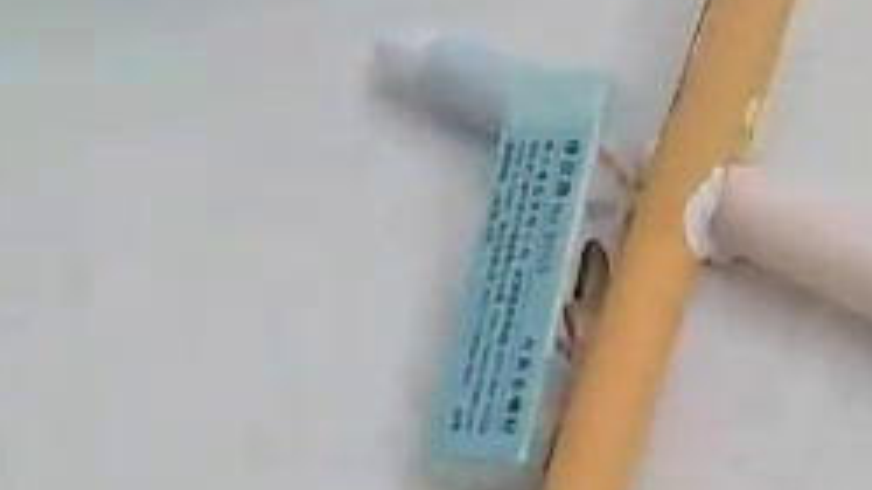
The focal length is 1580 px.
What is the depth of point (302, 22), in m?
0.28
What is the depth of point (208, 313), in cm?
24.9
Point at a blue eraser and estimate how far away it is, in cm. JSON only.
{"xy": [541, 260], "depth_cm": 21.0}
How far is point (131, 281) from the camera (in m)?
0.26
